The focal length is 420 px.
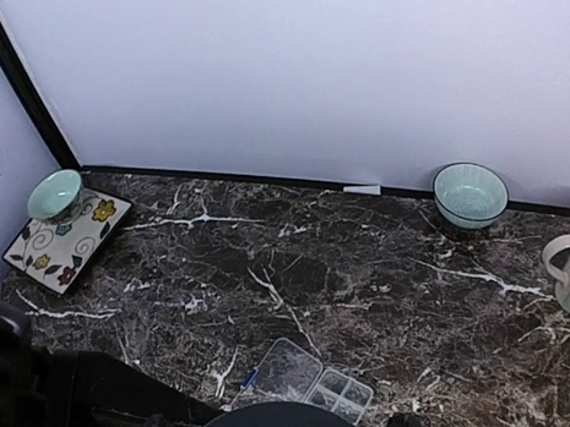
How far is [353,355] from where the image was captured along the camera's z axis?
48.8 centimetres

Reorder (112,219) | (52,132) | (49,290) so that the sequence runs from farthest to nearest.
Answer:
(52,132) → (112,219) → (49,290)

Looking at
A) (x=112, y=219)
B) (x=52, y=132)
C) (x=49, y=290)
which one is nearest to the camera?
(x=49, y=290)

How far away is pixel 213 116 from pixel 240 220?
0.17m

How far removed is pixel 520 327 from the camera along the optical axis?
0.47 metres

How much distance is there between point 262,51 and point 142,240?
0.35 meters

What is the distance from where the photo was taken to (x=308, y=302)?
1.792 ft

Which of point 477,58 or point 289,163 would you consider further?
point 289,163

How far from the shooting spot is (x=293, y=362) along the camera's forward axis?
493 mm

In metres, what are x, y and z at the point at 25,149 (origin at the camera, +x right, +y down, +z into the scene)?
(-0.529, -0.133, 0.740)

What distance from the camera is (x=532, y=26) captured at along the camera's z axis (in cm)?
41.6

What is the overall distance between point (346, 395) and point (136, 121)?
0.57 metres

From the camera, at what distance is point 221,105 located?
646mm

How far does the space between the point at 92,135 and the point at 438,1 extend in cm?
66.8

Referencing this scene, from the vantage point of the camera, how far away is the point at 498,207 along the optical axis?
545 mm

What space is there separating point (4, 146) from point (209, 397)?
616 millimetres

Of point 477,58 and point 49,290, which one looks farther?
point 49,290

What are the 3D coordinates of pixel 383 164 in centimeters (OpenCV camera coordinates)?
(15.5, -7.8, 65.2)

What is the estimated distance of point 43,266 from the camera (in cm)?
64.1

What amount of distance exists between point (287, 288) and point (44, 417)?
1.574 feet

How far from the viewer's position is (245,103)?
62.9cm

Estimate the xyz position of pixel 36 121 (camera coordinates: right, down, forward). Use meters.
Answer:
(-0.510, -0.192, 0.747)
